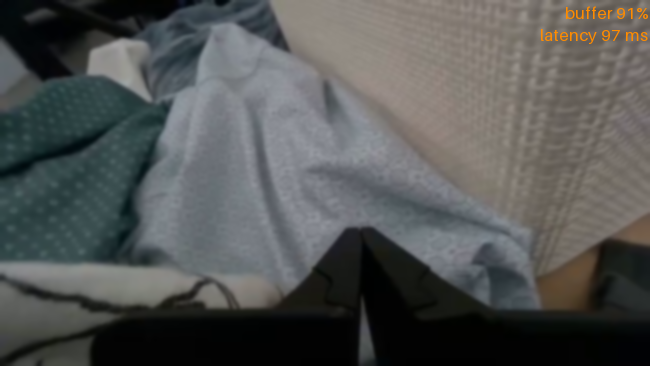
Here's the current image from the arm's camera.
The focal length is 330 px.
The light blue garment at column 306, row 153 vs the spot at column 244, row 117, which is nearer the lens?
the light blue garment at column 306, row 153
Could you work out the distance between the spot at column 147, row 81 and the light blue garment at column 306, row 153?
about 430 mm
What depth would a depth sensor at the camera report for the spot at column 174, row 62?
about 473 mm
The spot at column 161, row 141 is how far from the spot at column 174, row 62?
about 296 mm
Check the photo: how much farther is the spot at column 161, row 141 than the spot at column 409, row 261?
about 157 mm
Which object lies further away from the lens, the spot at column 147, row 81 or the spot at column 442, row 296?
the spot at column 147, row 81
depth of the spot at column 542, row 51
about 92 mm
